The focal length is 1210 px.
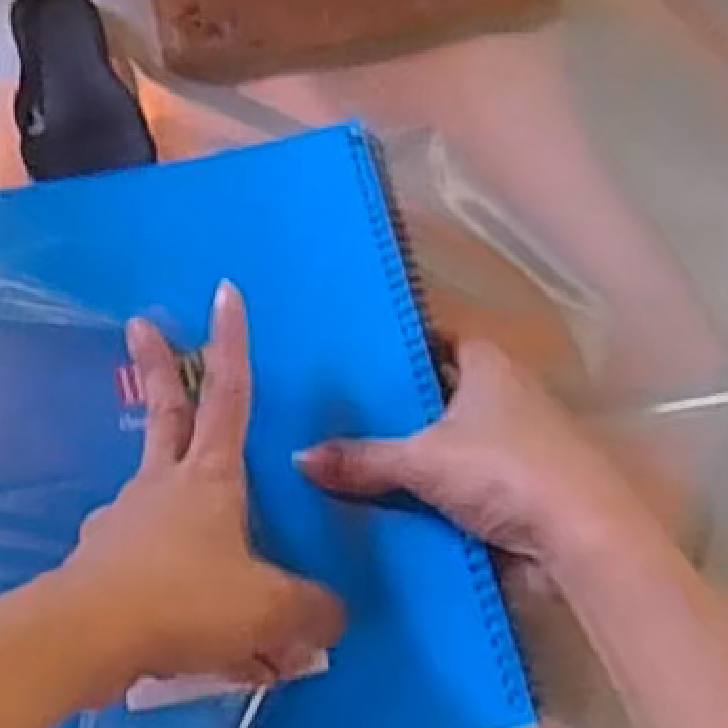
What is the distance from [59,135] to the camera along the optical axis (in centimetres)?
55.9

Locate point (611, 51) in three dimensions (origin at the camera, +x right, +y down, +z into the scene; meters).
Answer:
(0.126, -0.160, 0.624)

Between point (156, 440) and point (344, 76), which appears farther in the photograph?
point (344, 76)

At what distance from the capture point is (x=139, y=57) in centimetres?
59.0

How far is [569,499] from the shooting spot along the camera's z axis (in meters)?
0.398

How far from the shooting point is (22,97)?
568 millimetres

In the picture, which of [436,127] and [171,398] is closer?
[171,398]

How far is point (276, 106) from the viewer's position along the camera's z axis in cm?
59.6

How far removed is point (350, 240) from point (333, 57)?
145 millimetres

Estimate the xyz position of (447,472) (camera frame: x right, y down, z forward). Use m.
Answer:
(0.027, 0.036, 0.420)

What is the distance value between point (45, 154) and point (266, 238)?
0.449 ft

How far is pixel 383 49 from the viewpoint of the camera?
0.596 m

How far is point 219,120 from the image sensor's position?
23.20 inches

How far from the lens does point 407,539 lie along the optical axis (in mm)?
453

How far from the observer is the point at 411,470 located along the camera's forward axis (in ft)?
1.406

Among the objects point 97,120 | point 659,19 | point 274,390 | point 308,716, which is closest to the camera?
point 308,716

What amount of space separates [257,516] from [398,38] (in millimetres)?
264

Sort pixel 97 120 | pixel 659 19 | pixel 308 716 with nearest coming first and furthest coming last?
pixel 308 716, pixel 97 120, pixel 659 19

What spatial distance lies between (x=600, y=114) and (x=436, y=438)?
252mm

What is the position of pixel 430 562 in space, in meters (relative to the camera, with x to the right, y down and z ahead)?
(0.023, 0.070, 0.448)

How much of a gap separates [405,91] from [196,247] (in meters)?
0.163

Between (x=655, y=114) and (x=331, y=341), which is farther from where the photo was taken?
(x=655, y=114)

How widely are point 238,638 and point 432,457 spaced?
0.096 meters
